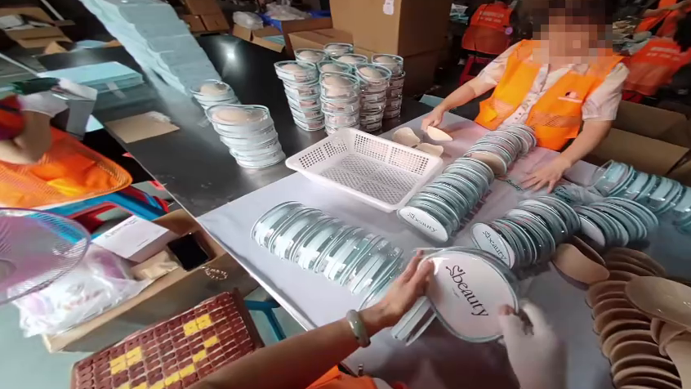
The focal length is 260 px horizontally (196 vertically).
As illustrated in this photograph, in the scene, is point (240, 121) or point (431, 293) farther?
point (240, 121)

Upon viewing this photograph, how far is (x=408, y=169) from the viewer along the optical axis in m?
0.905

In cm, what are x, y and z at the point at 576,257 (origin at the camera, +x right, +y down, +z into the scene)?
(55.6, 21.0, 55.0)

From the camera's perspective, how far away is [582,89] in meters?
0.662

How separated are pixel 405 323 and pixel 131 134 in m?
1.396

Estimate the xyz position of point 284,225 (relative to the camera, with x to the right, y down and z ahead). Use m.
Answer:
(-0.137, 0.094, 0.675)

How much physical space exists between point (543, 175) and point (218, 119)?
1065 millimetres

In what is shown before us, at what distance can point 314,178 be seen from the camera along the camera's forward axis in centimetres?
88.9

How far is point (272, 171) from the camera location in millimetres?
1097

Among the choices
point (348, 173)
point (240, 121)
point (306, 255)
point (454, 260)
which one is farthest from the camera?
point (348, 173)

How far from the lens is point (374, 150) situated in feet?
3.120

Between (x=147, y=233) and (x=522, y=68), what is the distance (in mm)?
1541

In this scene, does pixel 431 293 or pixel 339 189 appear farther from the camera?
pixel 339 189

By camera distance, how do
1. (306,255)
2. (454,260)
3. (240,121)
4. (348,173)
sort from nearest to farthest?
(454,260) < (306,255) < (240,121) < (348,173)

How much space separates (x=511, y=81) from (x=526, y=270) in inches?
33.63

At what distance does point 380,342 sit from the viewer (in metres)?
0.573

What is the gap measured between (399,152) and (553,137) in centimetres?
65.6

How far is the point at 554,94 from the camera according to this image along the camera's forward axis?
2.382 feet

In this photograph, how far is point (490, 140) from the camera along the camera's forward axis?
2.775 ft

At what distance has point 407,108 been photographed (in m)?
2.582

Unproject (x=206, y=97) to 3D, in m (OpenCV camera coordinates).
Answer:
(-0.563, -0.538, 1.178)

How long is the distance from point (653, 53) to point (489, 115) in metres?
2.436
